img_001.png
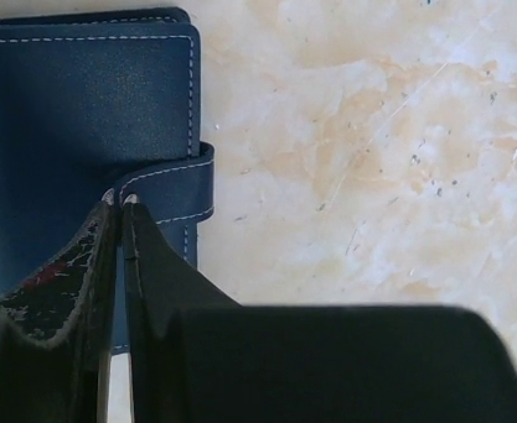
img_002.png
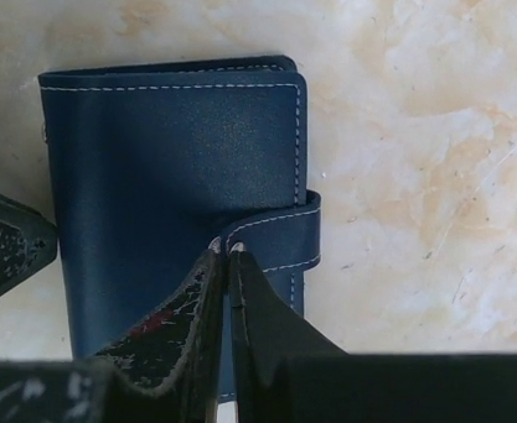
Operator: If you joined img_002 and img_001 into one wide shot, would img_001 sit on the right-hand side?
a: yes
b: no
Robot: a
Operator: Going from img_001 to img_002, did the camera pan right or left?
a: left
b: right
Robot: a
